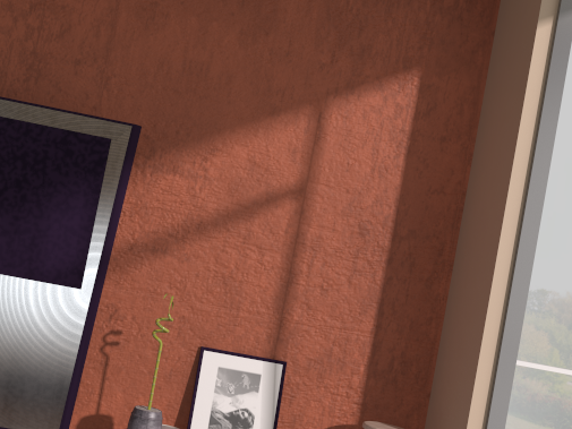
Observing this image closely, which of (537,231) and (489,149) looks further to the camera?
(489,149)

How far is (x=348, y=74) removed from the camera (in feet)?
17.7

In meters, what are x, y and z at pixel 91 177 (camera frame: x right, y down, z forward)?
(-0.93, -0.18, 4.75)

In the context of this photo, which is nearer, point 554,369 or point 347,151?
point 554,369

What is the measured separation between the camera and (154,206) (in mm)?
5213

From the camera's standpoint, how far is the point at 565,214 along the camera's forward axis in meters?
21.8

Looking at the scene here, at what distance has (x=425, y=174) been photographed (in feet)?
18.0

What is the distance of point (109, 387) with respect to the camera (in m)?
5.17

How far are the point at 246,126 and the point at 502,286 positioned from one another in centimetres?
154

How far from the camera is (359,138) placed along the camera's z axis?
5411 mm

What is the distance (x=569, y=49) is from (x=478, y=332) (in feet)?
4.77

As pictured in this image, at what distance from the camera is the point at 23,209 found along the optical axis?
4.69m

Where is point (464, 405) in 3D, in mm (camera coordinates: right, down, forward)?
(865, 927, 4970)

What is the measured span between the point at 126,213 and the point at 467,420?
78.1 inches

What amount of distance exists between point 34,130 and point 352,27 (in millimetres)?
1807

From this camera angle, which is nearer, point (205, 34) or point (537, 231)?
point (537, 231)

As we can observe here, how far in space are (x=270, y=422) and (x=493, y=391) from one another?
1.15 metres

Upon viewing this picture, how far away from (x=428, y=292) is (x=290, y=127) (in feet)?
3.81

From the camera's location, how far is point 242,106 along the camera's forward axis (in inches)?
209

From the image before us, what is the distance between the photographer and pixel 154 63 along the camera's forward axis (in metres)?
5.22

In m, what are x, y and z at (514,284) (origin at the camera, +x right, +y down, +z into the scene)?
(1.10, 0.34, 4.91)
